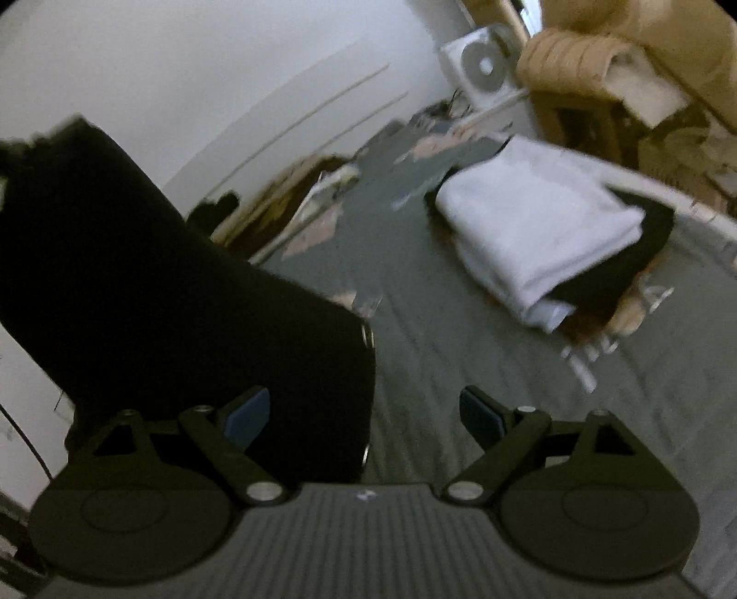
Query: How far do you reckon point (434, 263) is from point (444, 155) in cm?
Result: 52.4 centimetres
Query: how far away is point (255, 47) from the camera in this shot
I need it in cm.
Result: 116.1 centimetres
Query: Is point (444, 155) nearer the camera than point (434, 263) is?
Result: no
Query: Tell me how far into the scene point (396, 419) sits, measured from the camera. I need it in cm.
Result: 45.3 centimetres
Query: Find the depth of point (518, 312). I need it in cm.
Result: 42.7 centimetres
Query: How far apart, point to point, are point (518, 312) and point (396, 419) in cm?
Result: 22.0 centimetres
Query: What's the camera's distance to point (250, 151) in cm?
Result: 139.5 centimetres
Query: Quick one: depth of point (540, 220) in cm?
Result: 41.1 centimetres
